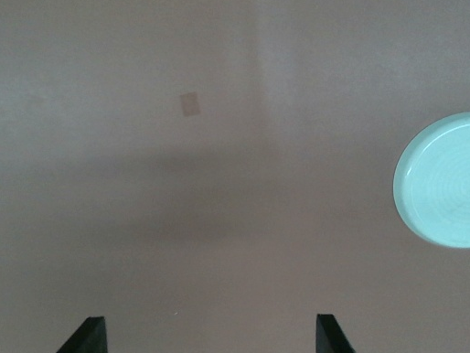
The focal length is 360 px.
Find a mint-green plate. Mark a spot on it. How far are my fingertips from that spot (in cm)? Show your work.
Where the fingertips would meet: at (212, 321), depth ≈ 16.4 cm
Mint-green plate: at (458, 183), depth ≈ 44.0 cm
Ahead = object depth - fingertip depth = 44.0 - 16.4 = 27.6 cm
Right of the fingertips ≈ 29.0 cm
Down from the fingertips ≈ -6.8 cm
Total distance = sqrt(ahead^2 + right^2 + down^2) = sqrt(27.6^2 + 29.0^2 + (-6.8)^2) = 40.6 cm
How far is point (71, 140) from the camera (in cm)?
50.7
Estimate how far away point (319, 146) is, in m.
0.47
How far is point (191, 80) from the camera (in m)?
0.47
